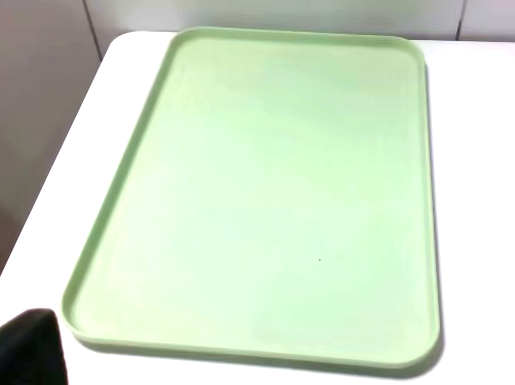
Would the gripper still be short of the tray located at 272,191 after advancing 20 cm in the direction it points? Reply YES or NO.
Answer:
YES
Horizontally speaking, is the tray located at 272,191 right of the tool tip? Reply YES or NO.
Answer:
NO
